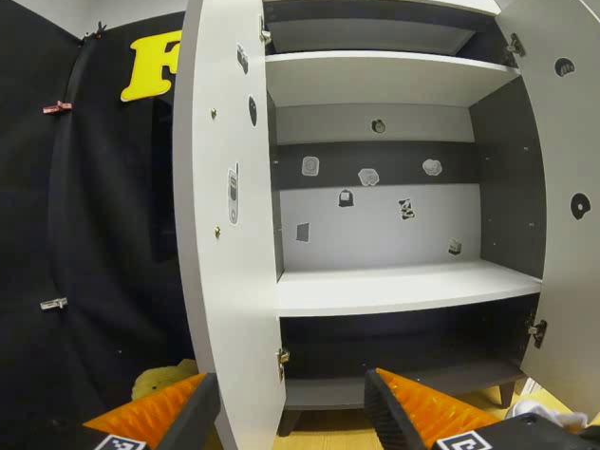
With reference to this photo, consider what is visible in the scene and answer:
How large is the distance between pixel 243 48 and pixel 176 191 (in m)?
0.234

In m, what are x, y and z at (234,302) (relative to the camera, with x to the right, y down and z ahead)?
(-0.054, 0.072, 0.238)

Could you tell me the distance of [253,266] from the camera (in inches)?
12.19

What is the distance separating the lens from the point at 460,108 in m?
0.660

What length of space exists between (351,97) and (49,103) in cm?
96.4

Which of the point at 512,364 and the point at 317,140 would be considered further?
the point at 317,140

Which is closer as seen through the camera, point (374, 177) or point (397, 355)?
point (397, 355)

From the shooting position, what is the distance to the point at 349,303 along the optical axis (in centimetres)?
44.4

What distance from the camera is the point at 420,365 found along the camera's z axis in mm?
516

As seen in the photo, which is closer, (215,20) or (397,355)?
(215,20)

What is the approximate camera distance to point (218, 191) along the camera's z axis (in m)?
0.216

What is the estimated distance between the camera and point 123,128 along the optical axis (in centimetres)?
79.3

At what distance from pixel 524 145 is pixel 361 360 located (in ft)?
1.957

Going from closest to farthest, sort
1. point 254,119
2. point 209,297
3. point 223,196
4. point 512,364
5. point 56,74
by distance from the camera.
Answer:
point 209,297, point 223,196, point 254,119, point 512,364, point 56,74

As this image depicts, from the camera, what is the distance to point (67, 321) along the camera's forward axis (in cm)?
73.9

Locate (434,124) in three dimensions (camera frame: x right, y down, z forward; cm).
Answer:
(33.8, -28.5, 67.1)

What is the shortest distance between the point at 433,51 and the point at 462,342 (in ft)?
2.697

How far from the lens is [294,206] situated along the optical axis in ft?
2.314

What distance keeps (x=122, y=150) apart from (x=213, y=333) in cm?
85.4

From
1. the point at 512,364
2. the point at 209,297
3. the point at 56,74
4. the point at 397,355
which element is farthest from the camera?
the point at 56,74

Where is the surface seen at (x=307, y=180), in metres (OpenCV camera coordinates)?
(0.017, -0.117, 0.700)

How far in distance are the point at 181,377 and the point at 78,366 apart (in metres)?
0.545

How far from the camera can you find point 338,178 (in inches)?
27.39
